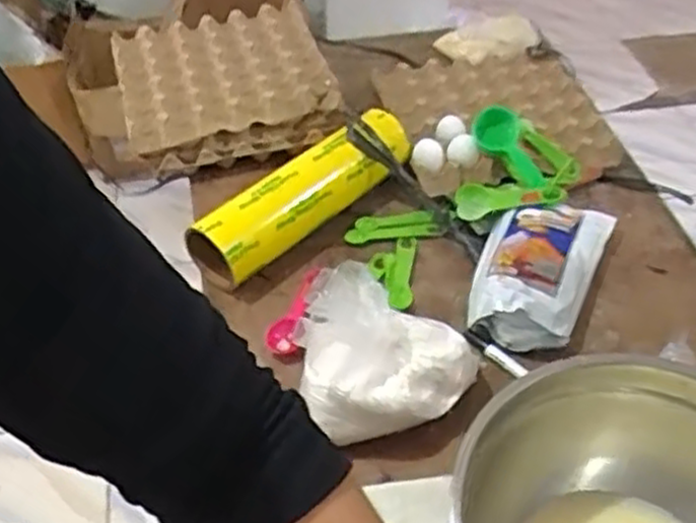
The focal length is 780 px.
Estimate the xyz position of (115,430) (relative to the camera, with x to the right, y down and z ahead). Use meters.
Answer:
(-0.090, 0.065, 0.306)

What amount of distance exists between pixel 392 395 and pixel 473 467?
0.526 ft

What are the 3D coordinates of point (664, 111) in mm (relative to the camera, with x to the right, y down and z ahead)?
(912, -434, 2238)

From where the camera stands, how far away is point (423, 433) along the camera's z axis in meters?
0.780

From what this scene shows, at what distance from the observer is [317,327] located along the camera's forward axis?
0.739m

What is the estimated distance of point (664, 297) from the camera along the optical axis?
0.941 meters

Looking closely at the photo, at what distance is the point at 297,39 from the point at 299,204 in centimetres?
33.4

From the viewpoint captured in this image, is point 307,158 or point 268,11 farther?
point 268,11

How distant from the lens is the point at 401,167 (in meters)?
0.981

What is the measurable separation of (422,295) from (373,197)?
0.162 meters

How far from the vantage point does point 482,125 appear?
40.56 inches

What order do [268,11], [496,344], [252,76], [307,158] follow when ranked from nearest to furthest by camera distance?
[496,344]
[307,158]
[252,76]
[268,11]

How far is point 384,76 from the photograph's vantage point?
115.7cm

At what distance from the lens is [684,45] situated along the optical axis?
2.568 meters

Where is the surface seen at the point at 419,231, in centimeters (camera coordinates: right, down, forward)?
(9.1, -3.9, 99.5)

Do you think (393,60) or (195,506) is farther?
(393,60)

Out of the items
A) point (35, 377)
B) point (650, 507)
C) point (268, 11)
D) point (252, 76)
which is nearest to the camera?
point (35, 377)

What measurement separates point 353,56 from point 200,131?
12.23 inches

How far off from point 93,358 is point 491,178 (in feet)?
2.555

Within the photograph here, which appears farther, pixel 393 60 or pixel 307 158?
pixel 393 60

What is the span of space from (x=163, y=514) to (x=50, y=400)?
0.224 feet

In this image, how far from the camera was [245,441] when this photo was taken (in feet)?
1.041

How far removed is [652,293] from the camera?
94.8 cm
